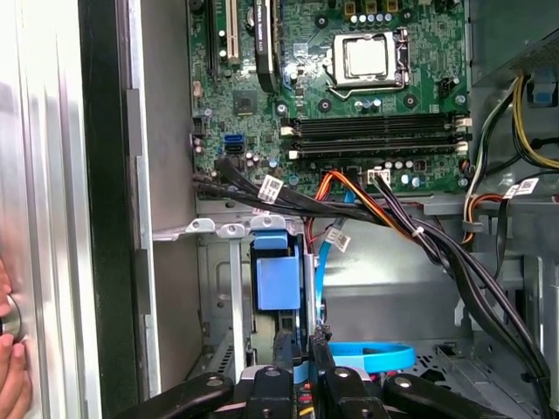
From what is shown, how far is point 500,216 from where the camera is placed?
0.242 metres

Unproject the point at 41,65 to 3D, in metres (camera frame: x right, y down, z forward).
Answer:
(-0.235, -0.146, 0.337)

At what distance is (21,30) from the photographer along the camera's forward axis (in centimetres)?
33.7

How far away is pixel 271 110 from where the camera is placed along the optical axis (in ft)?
1.013

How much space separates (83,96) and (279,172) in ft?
0.580

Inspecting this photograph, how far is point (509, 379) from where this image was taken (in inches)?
10.17

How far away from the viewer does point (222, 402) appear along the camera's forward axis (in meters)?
0.102

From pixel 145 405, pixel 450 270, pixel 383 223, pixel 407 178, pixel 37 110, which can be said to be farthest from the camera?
pixel 37 110

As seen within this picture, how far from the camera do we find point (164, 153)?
238mm

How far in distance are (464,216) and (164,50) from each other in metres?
0.272

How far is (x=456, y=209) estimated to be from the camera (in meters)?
0.308

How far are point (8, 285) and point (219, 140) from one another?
25.9 centimetres

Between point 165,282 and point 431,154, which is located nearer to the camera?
point 165,282

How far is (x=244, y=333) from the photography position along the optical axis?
0.587 feet

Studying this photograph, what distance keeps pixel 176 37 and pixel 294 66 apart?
10.2 centimetres

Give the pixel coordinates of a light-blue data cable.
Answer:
(371, 355)

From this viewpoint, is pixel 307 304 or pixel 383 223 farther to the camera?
pixel 383 223

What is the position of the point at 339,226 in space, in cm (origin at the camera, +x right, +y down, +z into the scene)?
(4.7, 1.0, 27.3)
